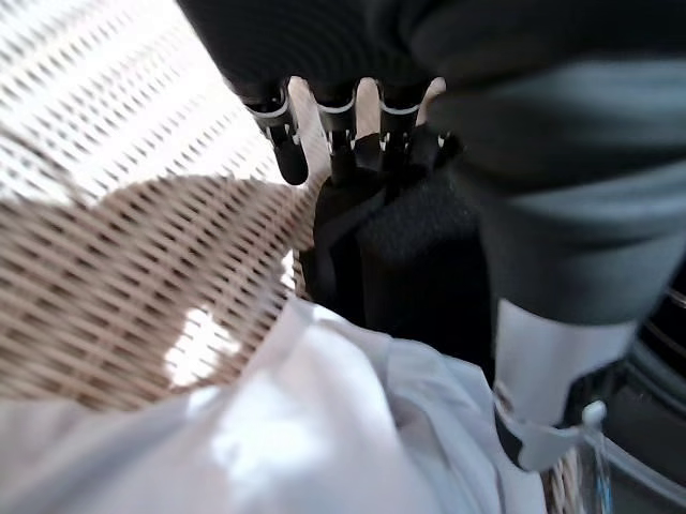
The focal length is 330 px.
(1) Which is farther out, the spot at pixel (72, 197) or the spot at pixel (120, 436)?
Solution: the spot at pixel (72, 197)
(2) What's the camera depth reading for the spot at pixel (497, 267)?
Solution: 7.2 cm
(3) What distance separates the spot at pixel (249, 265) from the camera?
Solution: 19.9 cm
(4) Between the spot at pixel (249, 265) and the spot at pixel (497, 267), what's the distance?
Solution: 15.7 cm
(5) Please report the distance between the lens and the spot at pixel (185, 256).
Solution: 18.5 cm
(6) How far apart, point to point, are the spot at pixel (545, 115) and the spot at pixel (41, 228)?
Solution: 20.4 cm
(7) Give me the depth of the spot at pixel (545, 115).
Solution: 4.7 cm
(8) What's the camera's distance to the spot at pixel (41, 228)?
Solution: 15.7 cm
